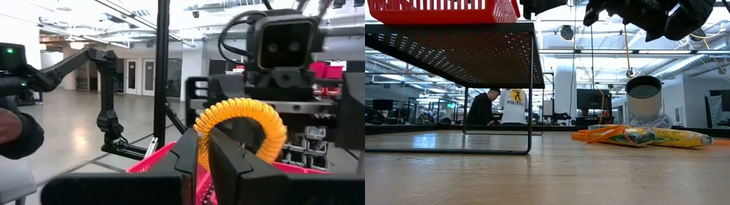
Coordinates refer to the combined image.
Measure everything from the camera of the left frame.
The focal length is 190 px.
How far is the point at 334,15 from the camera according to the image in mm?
3468

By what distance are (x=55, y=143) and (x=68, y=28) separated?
358.9 cm

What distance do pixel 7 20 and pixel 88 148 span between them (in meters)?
3.259

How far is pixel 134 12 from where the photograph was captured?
13.464ft

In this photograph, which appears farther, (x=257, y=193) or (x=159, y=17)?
(x=159, y=17)

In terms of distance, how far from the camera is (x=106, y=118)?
753mm

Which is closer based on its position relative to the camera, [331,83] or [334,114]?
[334,114]

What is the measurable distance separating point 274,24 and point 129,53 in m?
5.664

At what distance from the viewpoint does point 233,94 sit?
15.1 cm

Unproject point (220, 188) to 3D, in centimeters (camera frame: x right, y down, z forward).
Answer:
(1.6, 3.6, 7.8)

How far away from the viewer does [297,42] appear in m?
0.170

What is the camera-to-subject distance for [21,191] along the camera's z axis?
627 mm

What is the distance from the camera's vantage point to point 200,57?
502.9cm

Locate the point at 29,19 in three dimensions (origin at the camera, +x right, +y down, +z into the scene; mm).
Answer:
(-3386, -1848, 3997)

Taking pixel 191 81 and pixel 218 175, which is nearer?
pixel 218 175

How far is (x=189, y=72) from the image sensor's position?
5.152m

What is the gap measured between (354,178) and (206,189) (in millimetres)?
266

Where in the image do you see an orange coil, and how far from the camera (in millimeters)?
[244, 108], 97 millimeters
